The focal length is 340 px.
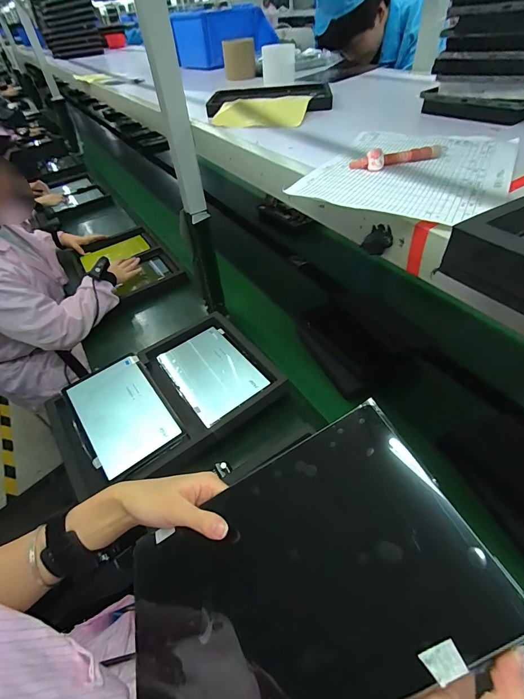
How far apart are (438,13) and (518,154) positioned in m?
0.82

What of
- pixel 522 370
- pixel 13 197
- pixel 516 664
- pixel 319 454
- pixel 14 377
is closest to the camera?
pixel 516 664

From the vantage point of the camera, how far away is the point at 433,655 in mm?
184

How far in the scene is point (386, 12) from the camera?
1218 millimetres

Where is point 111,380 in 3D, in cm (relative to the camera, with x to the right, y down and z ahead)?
(-32.9, 6.9, 74.3)

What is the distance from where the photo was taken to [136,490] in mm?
326

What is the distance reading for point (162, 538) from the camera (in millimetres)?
307

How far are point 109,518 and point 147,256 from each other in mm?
1064

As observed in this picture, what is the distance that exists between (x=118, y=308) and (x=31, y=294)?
22.2 cm

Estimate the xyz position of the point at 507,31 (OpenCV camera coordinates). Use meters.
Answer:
(0.352, -0.456, 0.487)

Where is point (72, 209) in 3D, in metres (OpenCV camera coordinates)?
(-0.941, -0.694, 1.689)

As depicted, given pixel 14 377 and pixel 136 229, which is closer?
pixel 14 377

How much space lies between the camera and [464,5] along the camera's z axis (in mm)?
501

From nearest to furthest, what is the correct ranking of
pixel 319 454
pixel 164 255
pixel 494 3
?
1. pixel 319 454
2. pixel 494 3
3. pixel 164 255

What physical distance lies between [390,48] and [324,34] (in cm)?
28.1

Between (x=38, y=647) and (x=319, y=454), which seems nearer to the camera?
(x=38, y=647)

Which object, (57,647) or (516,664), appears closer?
(516,664)

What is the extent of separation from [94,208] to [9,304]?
1.03 metres

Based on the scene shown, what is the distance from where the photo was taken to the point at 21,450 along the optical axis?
163.7 centimetres

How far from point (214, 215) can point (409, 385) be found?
123.5 centimetres

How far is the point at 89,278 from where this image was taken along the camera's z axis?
99.0cm

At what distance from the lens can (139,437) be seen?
2.163 feet

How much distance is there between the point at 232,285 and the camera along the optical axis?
1090 millimetres
